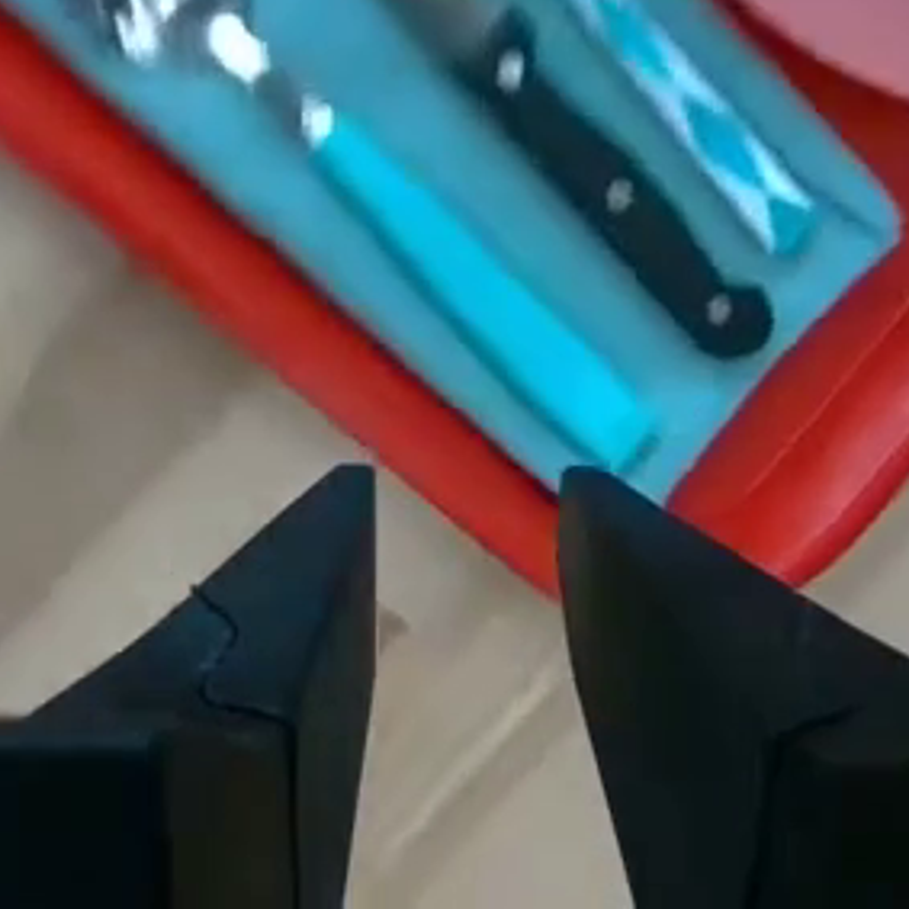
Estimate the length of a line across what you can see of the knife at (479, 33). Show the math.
Physical span ≈ 2.1 cm
Edge pixels: (448, 62), (512, 4)
Span in pixels = √((512 - 448)² + (62 - 4)²) = 86 px
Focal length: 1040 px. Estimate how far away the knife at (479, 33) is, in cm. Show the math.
Distance from the camera = focal length · physical span / span in pixels = 1040 · 2.1 / 86 = 25.4 cm
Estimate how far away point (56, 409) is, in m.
0.252
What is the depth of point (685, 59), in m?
0.254
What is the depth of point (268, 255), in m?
0.241
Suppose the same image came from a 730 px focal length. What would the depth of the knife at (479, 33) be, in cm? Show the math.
Distance from the camera = focal length · physical span / span in pixels = 730 · 2.1 / 86 = 17.8 cm
